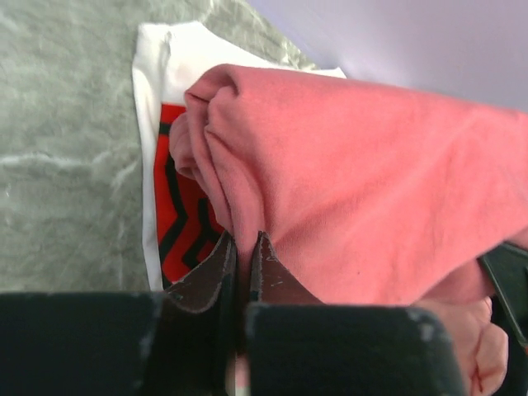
Say the depth of the cloth near <378, 187>. A rough figure will do.
Answer: 16cm
The cloth near <378, 187>, relative to the gripper: left side or right side?
Answer: right
